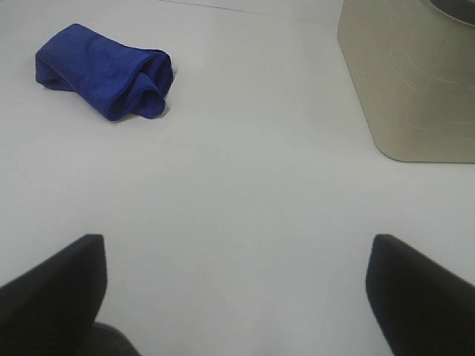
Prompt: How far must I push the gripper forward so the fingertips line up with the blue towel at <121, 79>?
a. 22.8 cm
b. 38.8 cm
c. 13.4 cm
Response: b. 38.8 cm

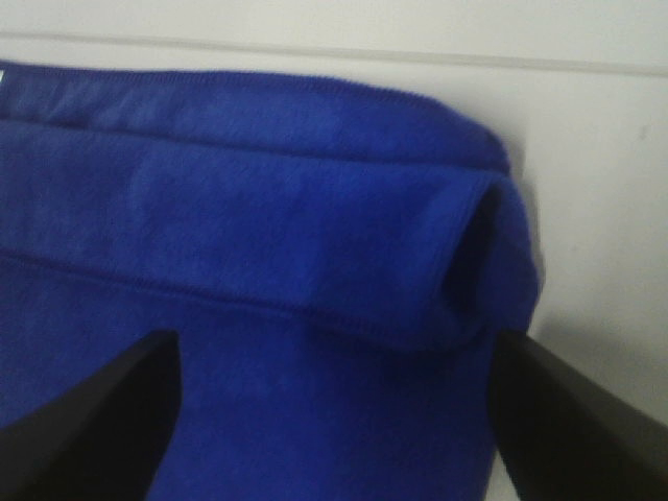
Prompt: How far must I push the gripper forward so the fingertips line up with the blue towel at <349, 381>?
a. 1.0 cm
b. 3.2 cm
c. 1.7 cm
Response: b. 3.2 cm

